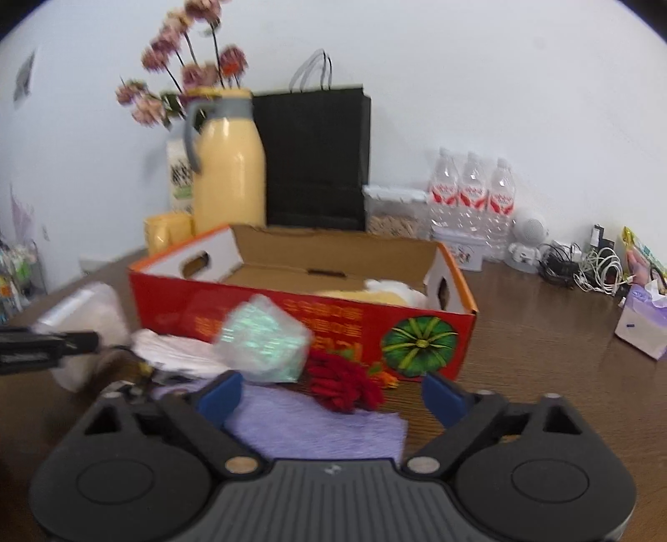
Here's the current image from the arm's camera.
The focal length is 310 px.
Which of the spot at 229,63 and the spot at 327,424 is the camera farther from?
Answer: the spot at 229,63
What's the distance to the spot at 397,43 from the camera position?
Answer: 49.9 cm
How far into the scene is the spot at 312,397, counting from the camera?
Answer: 21.0 cm
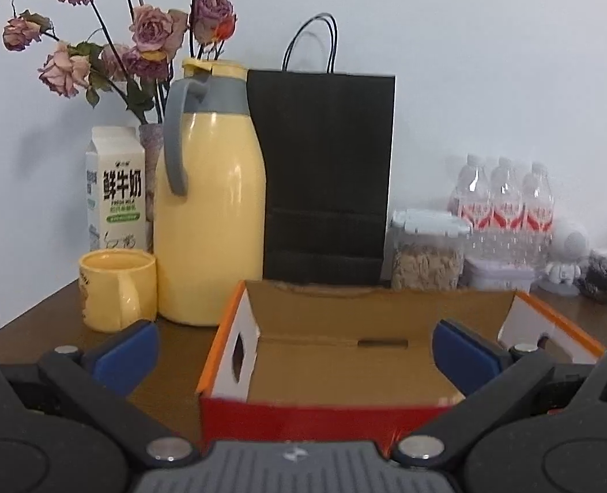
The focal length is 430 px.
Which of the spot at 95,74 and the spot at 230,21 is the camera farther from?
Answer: the spot at 95,74
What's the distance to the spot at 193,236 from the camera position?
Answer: 47.4 cm
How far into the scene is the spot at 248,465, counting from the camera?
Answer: 5.8 cm
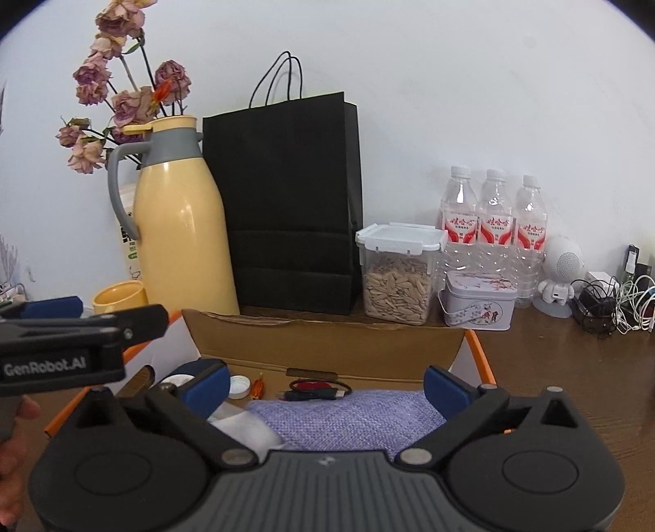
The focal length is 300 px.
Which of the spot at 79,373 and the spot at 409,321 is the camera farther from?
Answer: the spot at 409,321
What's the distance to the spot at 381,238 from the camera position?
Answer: 39.2 cm
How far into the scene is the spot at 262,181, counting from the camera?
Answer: 43.3 cm
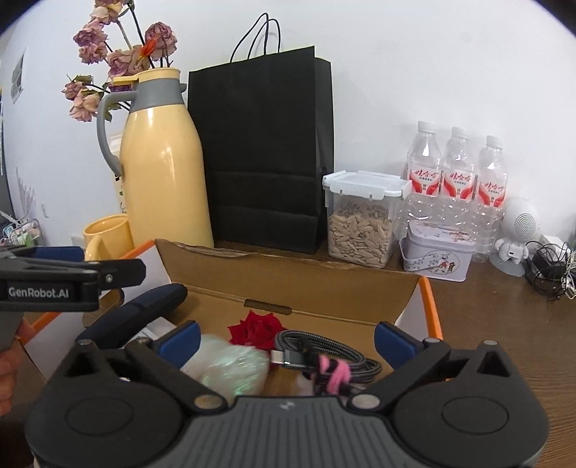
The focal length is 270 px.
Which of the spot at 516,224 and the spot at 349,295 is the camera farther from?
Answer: the spot at 516,224
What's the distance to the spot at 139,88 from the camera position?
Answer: 28.3 cm
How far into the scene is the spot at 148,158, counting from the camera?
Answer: 31.4 cm
